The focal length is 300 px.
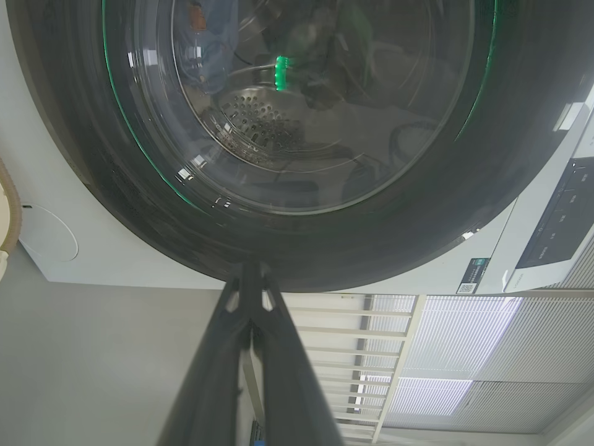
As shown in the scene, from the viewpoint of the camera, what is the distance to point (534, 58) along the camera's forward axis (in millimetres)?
234

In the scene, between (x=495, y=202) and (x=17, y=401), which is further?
(x=17, y=401)

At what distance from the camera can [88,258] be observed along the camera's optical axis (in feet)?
1.336

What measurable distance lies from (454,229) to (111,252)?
1.378ft

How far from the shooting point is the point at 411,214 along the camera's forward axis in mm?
312

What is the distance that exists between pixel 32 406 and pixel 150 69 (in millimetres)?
549

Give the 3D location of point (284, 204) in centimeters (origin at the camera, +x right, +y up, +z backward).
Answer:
(-1.4, 2.0, -32.8)

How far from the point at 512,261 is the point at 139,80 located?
0.466 m

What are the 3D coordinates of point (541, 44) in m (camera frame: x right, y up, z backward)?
(0.176, 0.129, -0.228)

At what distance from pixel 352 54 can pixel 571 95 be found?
16.9cm

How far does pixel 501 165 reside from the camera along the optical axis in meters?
0.274

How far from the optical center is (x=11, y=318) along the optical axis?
0.396m

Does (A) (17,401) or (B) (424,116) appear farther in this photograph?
(A) (17,401)

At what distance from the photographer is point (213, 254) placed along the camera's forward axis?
34.0 centimetres

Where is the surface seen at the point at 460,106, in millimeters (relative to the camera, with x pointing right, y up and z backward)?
(138, 99, -272)

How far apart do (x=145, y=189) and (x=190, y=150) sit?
6.2 cm

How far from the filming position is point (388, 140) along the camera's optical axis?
307mm

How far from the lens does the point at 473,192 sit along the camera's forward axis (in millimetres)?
292

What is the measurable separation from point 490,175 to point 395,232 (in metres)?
0.094

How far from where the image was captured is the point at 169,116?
29.0 cm
